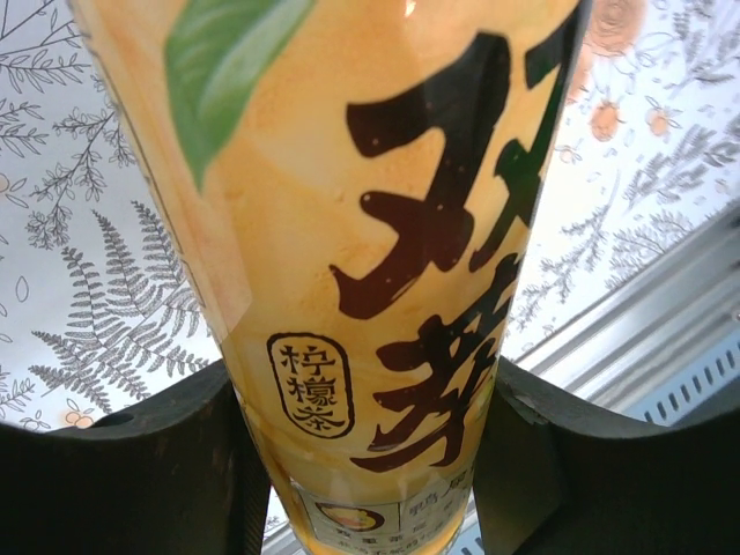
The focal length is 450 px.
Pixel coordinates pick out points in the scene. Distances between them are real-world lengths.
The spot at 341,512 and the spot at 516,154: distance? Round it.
0.08 meters
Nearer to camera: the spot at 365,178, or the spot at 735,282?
the spot at 365,178
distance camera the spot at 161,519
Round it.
0.06 meters
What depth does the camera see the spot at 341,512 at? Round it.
0.10 meters
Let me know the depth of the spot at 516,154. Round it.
0.05 meters
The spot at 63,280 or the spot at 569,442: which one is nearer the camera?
the spot at 569,442
